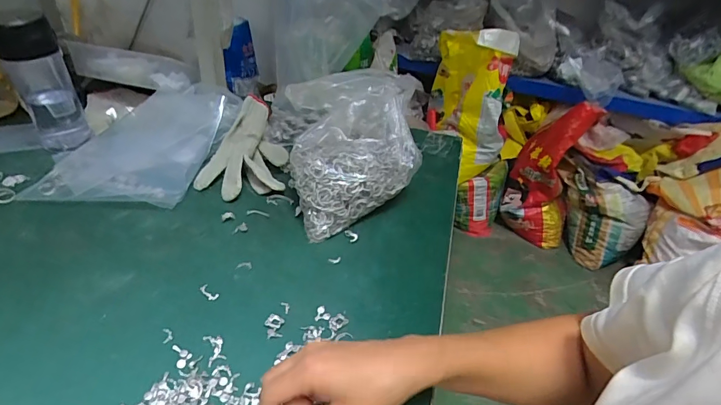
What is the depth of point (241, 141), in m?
0.568
